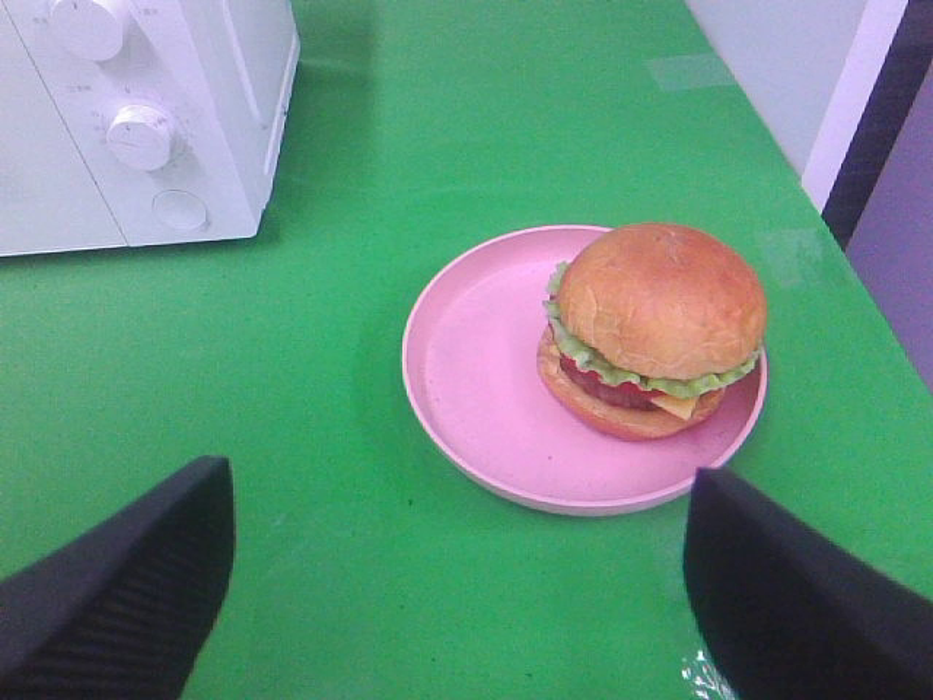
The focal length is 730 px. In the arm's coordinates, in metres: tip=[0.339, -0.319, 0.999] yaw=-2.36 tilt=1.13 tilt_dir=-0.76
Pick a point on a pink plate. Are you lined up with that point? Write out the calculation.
Pink plate: pixel (481, 379)
Where the gripper would land, going straight down: below the image
Gap right in the image ≈ 0.002 m
Gap up in the image ≈ 0.221 m
Image right, in the arm's axes = (cos(yaw), sin(yaw)) = (cos(-2.36), sin(-2.36)) = (-0.710, -0.704)
Image up, in the arm's axes = (-sin(yaw), cos(yaw)) = (0.704, -0.710)
Move = gap right × image right + gap up × image up = 0.002 × (-0.710, -0.704) + 0.221 × (0.704, -0.710) = (0.154, -0.158) m
New position = tip + move = (0.339, -0.319) + (0.154, -0.158) = (0.493, -0.477) m
Distance to move = √(0.154² + (-0.158)²) = 0.221 m
Lined up (within 0.02 m)? 0.221 ≥ 0.02, so no
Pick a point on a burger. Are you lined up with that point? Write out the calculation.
Burger: pixel (655, 328)
Where the gripper would land, going straight down: below the image
Gap right in the image ≈ 0.086 m
Gap up in the image ≈ 0.179 m
Image right, in the arm's axes = (cos(yaw), sin(yaw)) = (cos(-2.36), sin(-2.36)) = (-0.710, -0.704)
Image up, in the arm's axes = (-sin(yaw), cos(yaw)) = (0.704, -0.710)
Move = gap right × image right + gap up × image up = 0.086 × (-0.710, -0.704) + 0.179 × (0.704, -0.710) = (0.065, -0.188) m
New position = tip + move = (0.339, -0.319) + (0.065, -0.188) = (0.404, -0.507) m
Distance to move = √(0.065² + (-0.188)²) = 0.199 m
Lined up (within 0.02 m)? 0.199 ≥ 0.02, so no
